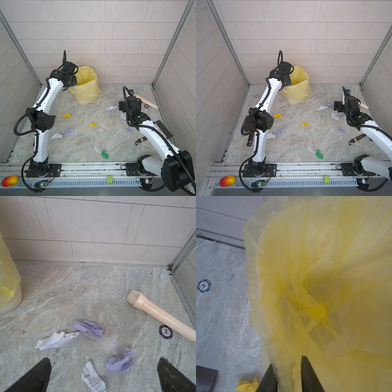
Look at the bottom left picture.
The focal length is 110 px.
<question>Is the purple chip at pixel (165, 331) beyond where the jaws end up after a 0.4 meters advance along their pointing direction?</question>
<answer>no</answer>
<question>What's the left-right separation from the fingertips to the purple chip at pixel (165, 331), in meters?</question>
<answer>0.198 right</answer>
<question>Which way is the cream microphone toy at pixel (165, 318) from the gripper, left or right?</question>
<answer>right</answer>
